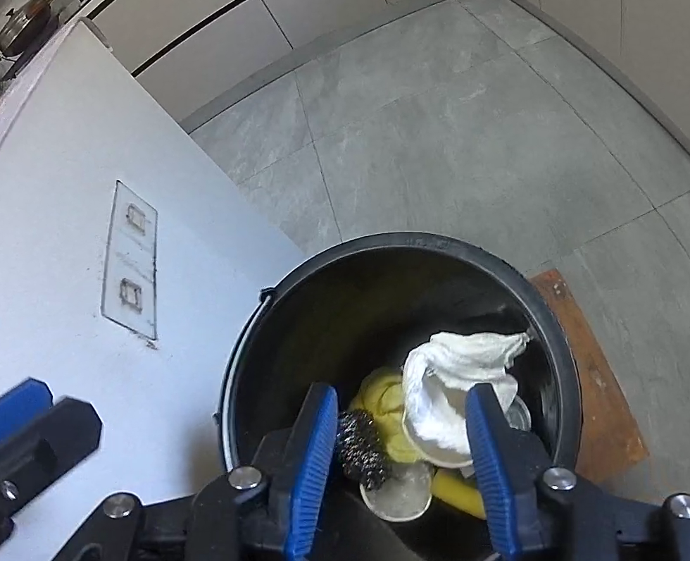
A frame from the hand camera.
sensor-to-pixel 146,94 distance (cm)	59.3
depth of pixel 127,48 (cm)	141.2
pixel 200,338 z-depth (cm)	49.6
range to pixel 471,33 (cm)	140.1
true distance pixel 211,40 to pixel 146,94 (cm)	117.3
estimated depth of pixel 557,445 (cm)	19.8
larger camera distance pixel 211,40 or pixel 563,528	pixel 211,40
